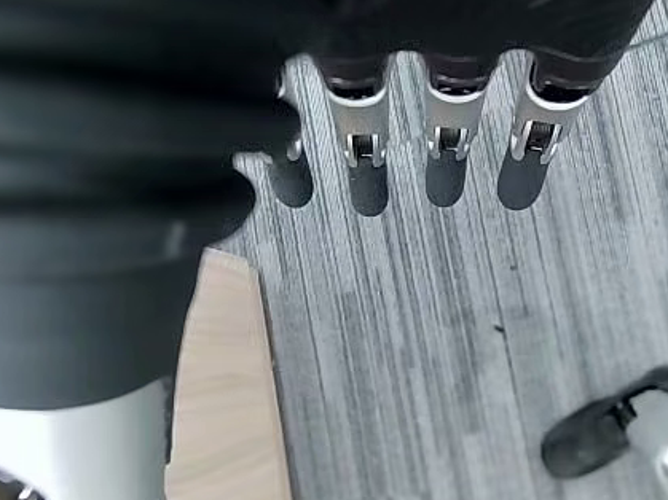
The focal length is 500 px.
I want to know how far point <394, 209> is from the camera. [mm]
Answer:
658 mm
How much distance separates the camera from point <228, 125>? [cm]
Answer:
6 cm
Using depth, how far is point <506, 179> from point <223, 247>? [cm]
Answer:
61 cm
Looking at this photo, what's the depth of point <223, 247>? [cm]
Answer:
73 cm
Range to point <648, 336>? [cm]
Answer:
54 cm
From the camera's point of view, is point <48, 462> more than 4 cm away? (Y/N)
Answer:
Y
